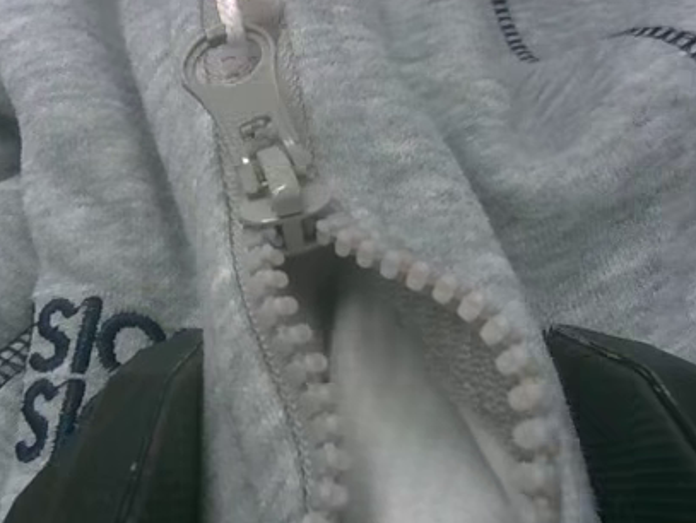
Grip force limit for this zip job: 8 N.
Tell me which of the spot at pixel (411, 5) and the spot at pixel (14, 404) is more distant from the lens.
The spot at pixel (411, 5).
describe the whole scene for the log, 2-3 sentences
A heather grey garment fills the view, with a chunky-toothed zip running down the middle and open below the slider. Dark embroidered lettering shows at the lower left, and dark stitching is visible at the upper right. Black gripper fingers reach in from both lower sides.
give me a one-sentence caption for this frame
A close-up of a partly open zip on a heather grey garment, with dark gripper fingers at the lower edges.
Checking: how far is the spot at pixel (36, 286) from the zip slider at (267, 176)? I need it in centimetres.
4 cm.
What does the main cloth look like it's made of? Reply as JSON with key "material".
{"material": "soft knit sweatshirt-type fabric"}
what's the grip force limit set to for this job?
The grip force limit is 8 N.
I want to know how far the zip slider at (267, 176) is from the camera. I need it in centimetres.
9 cm.
